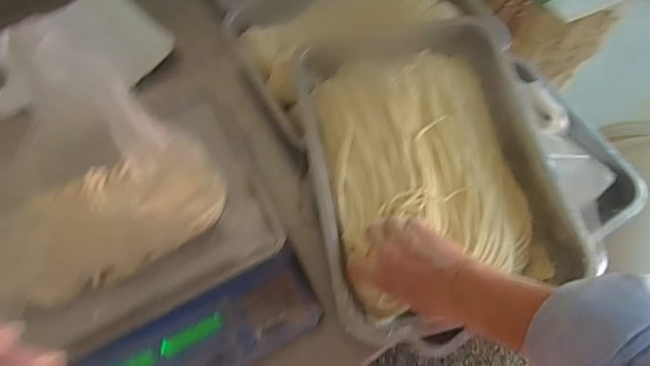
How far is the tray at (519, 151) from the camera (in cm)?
56.4
